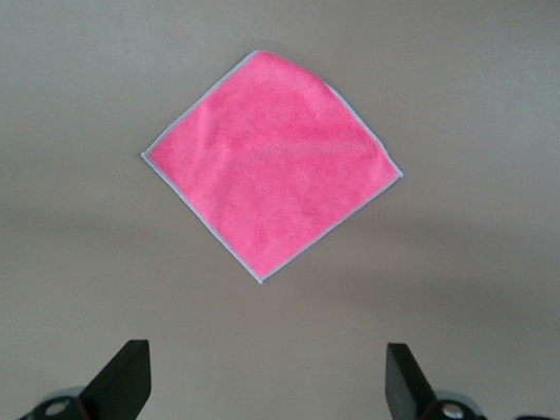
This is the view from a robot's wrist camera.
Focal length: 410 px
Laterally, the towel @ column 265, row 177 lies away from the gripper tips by 2.7 centimeters left.
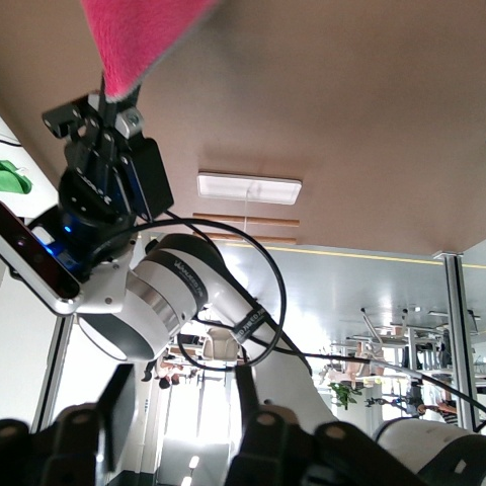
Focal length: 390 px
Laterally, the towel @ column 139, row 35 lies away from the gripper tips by 4.8 centimeters left.
